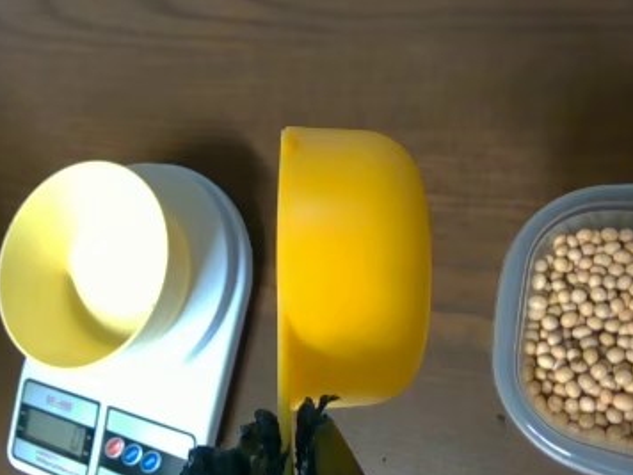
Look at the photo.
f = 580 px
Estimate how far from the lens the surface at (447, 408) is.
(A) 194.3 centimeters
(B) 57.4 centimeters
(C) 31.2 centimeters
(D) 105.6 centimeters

C

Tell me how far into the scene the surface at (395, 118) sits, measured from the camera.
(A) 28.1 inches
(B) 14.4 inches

B

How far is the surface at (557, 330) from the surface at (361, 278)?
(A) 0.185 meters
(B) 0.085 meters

A

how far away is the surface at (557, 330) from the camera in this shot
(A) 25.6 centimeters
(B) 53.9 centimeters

A

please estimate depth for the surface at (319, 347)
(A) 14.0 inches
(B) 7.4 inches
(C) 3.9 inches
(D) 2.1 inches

C

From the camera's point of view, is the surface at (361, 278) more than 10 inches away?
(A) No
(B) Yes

A

